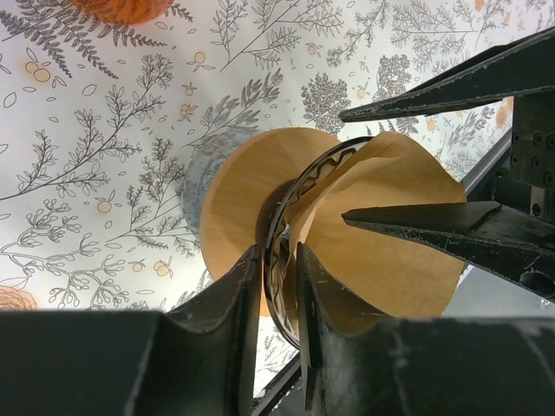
The brown paper coffee filter at (403, 277) — how far ahead of the fingertips along the approach axis?
11 mm
In image terms, is the brown paper coffee filter at (403, 277) left of the end effector?
a) No
b) Yes
a)
